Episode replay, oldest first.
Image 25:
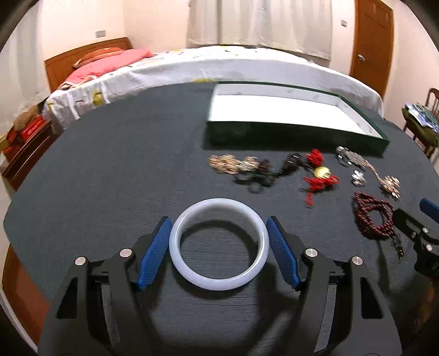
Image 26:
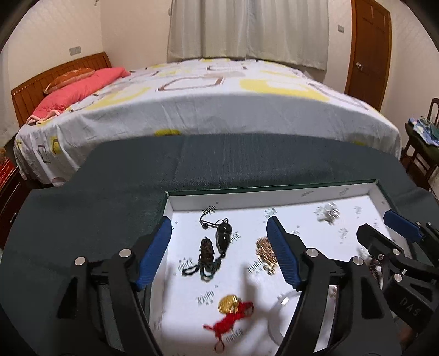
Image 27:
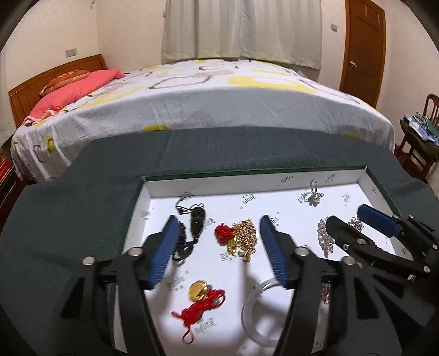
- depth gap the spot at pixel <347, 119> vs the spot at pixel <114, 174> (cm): 11.7
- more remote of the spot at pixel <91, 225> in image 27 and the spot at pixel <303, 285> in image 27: spot at pixel <91, 225> in image 27
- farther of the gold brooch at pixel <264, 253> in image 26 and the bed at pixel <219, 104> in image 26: bed
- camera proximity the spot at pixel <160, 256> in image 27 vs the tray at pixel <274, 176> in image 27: spot at pixel <160, 256> in image 27
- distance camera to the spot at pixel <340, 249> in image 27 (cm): 14.0
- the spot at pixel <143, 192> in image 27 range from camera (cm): 18.3
